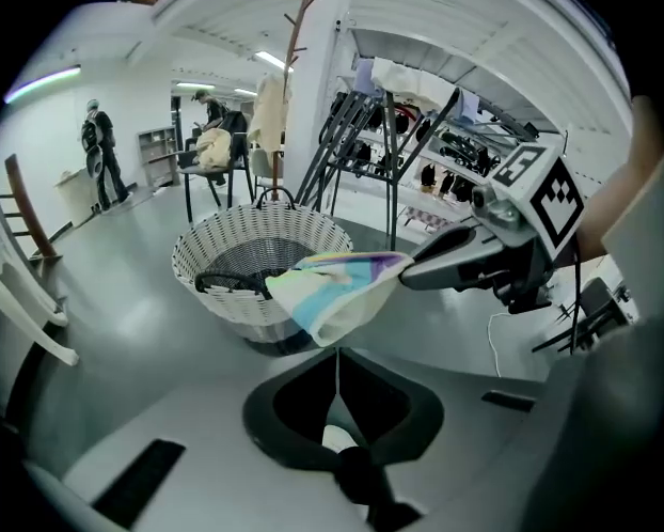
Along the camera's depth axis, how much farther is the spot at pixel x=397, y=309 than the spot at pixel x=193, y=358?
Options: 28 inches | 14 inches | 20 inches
14 inches
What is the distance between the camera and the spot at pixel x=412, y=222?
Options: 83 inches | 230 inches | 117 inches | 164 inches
83 inches
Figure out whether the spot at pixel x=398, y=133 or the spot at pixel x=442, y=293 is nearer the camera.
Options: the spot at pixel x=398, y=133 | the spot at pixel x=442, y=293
the spot at pixel x=442, y=293
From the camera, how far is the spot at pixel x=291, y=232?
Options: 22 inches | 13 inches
22 inches
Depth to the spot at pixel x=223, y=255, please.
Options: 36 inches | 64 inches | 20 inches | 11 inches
20 inches
